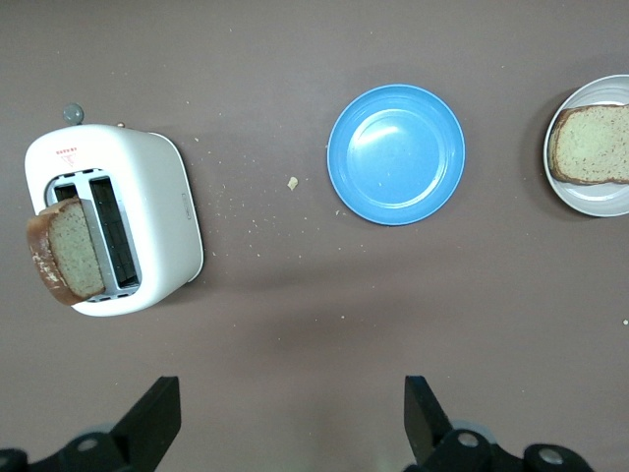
**Hey, if I nudge the gripper 0.58 m forward, are the fingertips going to end up short of the toaster?**
Nope

**To open up space between the gripper and the bread slice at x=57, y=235, which way should the gripper move sideways?**
Right

**Right or left — which way should the gripper go to line up with the toaster?**
Left

